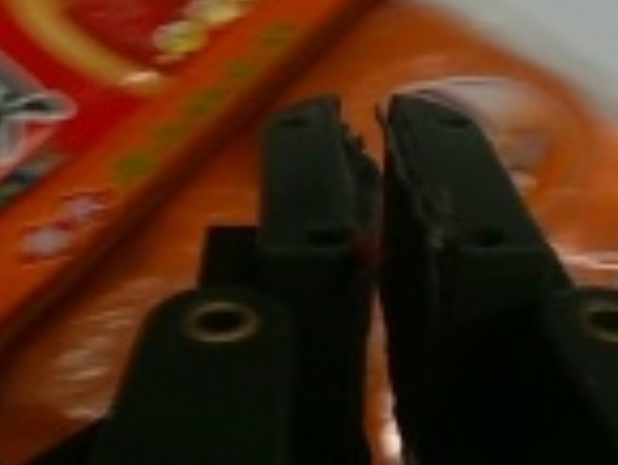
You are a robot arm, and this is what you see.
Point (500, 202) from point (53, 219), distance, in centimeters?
11.5cm or so.
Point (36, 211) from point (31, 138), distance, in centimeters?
1.9cm or so.
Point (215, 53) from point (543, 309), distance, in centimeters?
14.5cm or so.
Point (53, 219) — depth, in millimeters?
The depth is 176mm.
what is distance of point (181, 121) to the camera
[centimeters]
Roughly 19.2cm.
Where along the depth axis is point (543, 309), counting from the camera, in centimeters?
Roughly 7.2cm.
